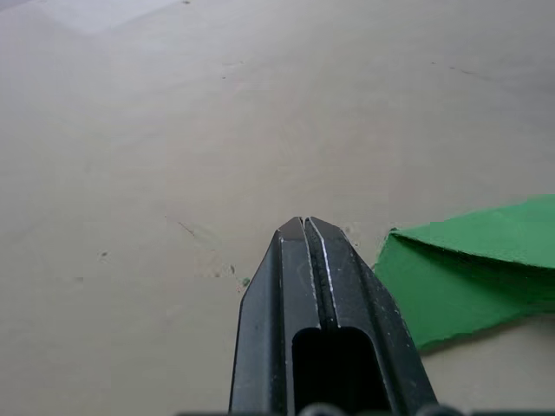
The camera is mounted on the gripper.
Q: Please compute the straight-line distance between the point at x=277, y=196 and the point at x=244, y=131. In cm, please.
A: 3.4 centimetres
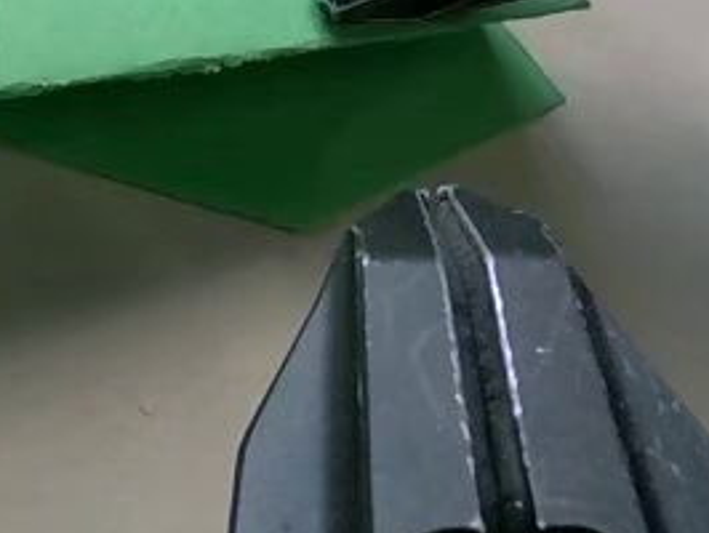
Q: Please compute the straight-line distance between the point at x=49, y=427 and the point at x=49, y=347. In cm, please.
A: 1.1 centimetres
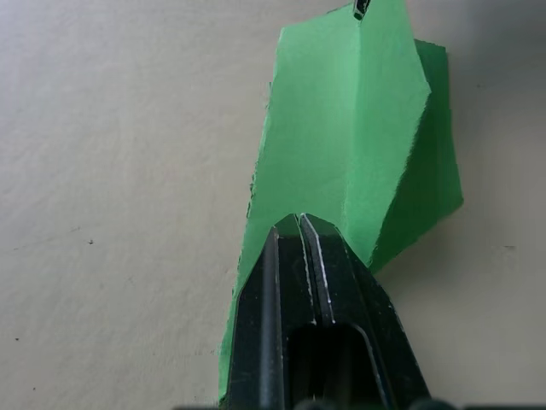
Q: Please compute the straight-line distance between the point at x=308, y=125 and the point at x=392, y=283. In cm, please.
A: 6.3 centimetres
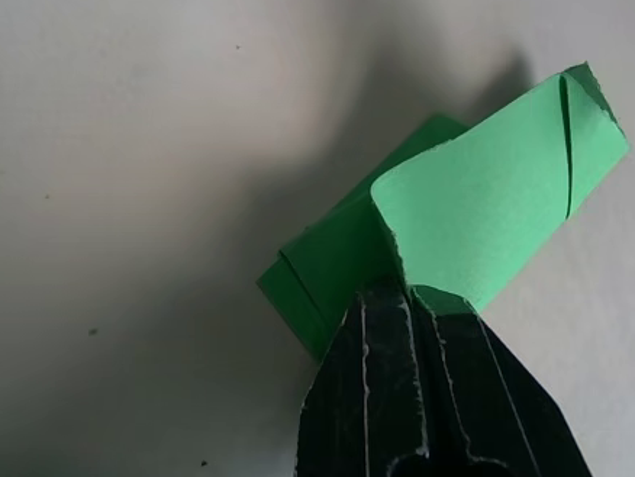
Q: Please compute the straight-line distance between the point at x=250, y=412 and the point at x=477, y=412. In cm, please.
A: 3.8 centimetres
